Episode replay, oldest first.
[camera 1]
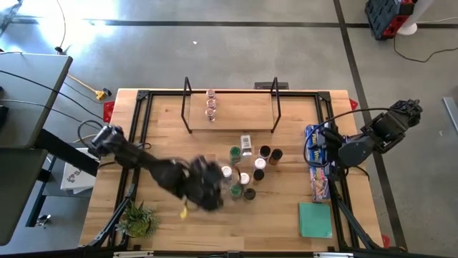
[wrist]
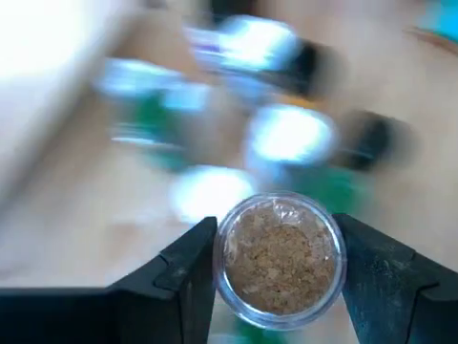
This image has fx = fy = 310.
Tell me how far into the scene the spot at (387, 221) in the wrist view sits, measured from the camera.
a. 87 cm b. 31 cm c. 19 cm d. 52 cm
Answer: b
